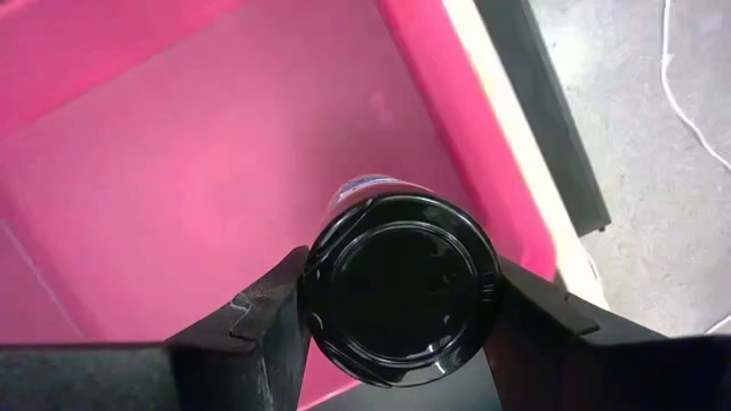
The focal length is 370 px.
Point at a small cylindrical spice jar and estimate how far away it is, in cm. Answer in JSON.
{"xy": [398, 287], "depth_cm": 8.6}
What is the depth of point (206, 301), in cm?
21.8
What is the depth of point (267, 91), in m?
0.20
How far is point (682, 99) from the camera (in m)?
1.04
